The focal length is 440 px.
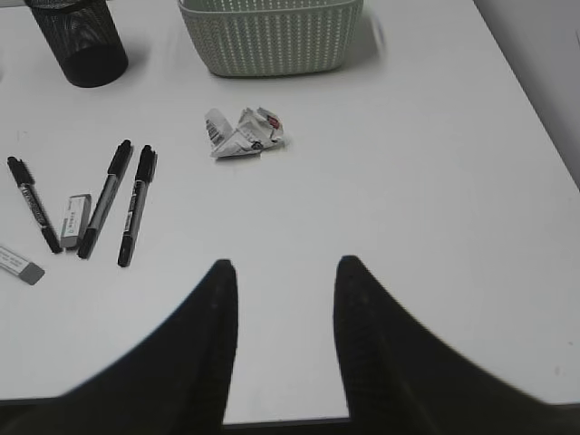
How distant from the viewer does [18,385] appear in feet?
1.057

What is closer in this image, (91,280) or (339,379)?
(339,379)

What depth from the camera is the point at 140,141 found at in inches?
18.33

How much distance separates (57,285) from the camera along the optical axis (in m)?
0.368

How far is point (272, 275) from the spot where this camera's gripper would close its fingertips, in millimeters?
246

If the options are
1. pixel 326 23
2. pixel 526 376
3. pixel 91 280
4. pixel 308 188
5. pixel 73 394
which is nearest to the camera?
pixel 73 394

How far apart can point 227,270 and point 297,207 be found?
29.7cm

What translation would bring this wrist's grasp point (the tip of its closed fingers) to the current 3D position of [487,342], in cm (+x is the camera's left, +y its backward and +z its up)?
(-14.2, -20.2, -7.6)

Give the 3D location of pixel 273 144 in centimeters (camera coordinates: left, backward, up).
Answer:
(1.9, -44.5, 5.7)

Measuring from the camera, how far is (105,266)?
1.235 ft

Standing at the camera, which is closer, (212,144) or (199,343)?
(199,343)

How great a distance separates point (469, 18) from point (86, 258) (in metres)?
0.523

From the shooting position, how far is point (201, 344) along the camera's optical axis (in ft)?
0.258

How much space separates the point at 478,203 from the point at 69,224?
0.360 m

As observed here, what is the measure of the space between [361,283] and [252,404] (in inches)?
9.47

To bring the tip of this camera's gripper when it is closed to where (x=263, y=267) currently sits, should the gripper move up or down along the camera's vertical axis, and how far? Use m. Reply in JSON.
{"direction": "down", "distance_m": 0.030}

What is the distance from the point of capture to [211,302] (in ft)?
0.304

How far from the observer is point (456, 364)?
0.073m

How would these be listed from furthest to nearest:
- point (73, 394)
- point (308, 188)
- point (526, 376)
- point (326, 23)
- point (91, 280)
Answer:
point (326, 23) > point (308, 188) > point (91, 280) > point (526, 376) > point (73, 394)

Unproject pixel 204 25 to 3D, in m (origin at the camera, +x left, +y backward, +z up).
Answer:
(0.091, -0.463, 0.181)

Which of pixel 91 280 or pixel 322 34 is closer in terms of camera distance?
pixel 91 280

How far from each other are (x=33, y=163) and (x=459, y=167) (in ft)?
1.380

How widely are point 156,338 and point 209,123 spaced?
0.381 m

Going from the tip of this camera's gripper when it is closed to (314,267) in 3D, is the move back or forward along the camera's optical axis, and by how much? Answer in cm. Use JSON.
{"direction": "forward", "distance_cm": 24.5}

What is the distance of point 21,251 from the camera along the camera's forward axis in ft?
1.282

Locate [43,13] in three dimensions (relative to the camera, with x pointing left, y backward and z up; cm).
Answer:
(24.8, -44.8, 18.8)

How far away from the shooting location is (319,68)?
1.682ft
